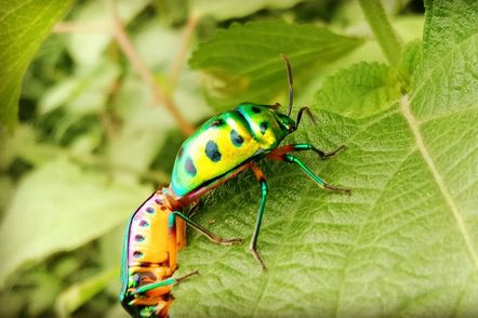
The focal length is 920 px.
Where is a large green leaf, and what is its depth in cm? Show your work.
Position in the image: (263, 62)
Opposite edges: (194, 66), (358, 40)
Size in pixels = √((358 - 194)² + (66 - 40)²) = 166 px
Actual size ≈ 1.9 cm
Distance from the camera = focal length × actual size / size in pixels = 920 × 1.9 / 166 = 10.5 cm
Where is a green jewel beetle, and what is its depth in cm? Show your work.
Position in the image: (237, 156)
Opposite edges: (168, 203), (308, 110)
Size in pixels = √((308 - 168)² + (203 - 110)²) = 168 px
Actual size ≈ 1.6 cm
Distance from the camera = focal length × actual size / size in pixels = 920 × 1.6 / 168 = 8.8 cm
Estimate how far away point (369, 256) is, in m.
0.072
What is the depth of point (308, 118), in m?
0.087
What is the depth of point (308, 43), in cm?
10.0
